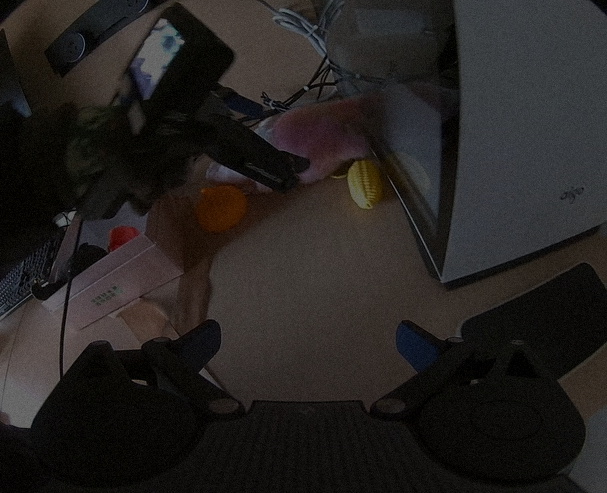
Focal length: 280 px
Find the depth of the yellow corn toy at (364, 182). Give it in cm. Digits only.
25.6
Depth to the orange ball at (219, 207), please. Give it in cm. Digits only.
28.7
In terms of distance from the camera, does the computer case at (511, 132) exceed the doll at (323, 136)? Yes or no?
No.
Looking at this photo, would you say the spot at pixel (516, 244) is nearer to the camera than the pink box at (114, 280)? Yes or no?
Yes.
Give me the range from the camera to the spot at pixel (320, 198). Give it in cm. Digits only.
29.6
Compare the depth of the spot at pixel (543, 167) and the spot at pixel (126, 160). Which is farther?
spot at pixel (126, 160)
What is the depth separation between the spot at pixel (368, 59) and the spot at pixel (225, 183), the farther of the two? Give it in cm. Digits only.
10.1
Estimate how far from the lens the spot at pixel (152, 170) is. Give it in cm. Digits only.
19.4
